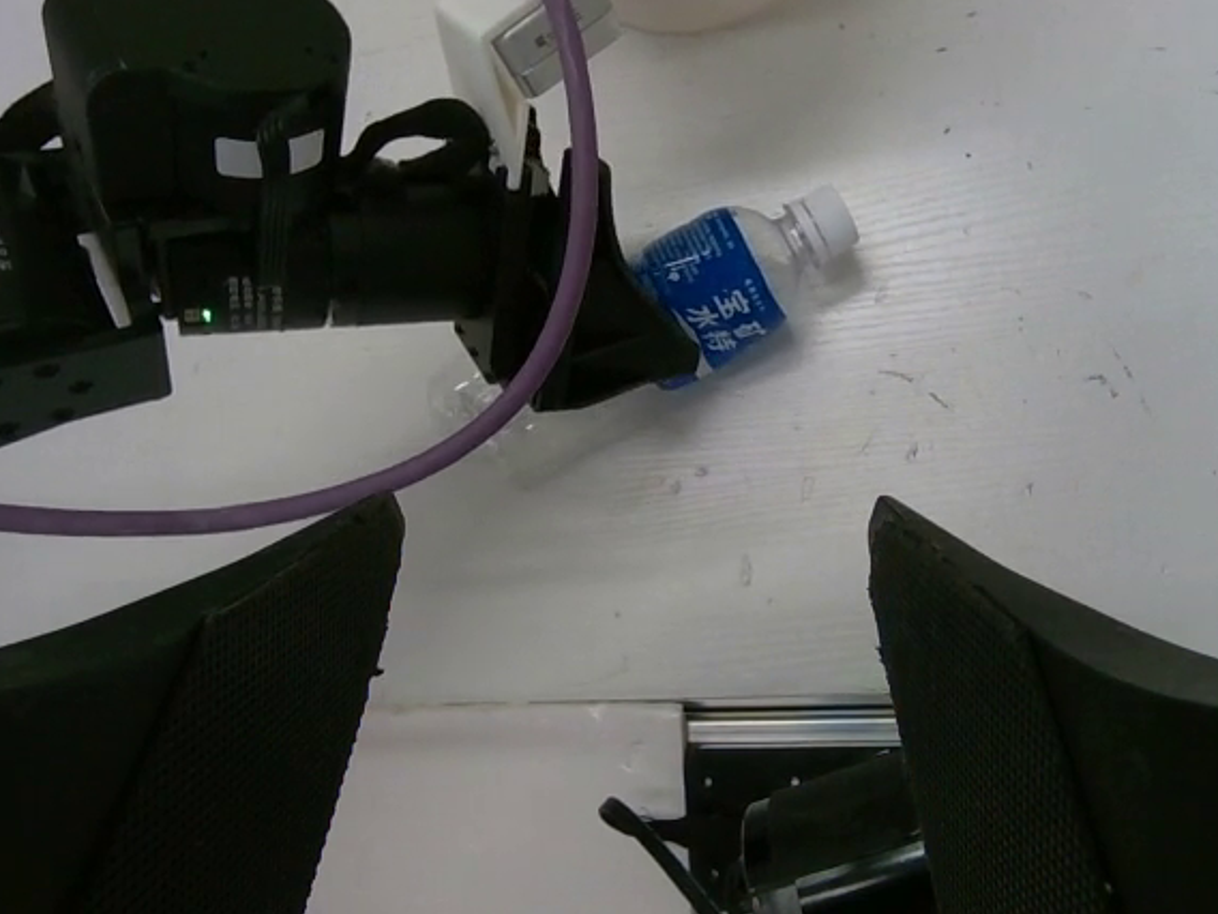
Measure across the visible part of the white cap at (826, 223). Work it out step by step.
True span ≈ 3.1 cm
Edge pixels: (810, 194), (843, 254)
Span in pixels = √((843 − 810)² + (254 − 194)²) = 68 px
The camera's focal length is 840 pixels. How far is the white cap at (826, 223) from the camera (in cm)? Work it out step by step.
Distance from the camera = focal length × true span ÷ span in pixels = 840 × 3.1 ÷ 68 = 38.3 cm
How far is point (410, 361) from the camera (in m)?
0.47
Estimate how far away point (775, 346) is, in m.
0.41
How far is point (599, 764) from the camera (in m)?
0.40
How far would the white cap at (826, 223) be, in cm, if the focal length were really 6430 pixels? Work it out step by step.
Distance from the camera = focal length × true span ÷ span in pixels = 6430 × 3.1 ÷ 68 = 293.1 cm
